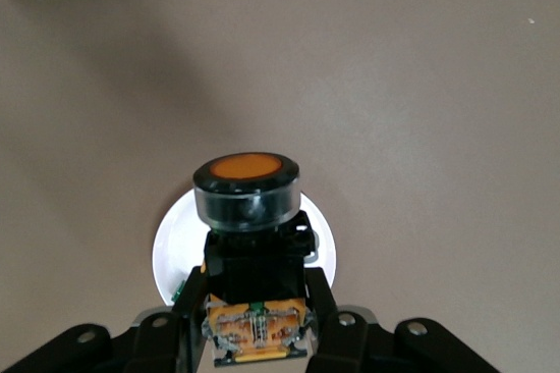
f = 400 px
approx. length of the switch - 71 millimetres
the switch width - 35 millimetres
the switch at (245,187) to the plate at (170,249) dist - 311 millimetres
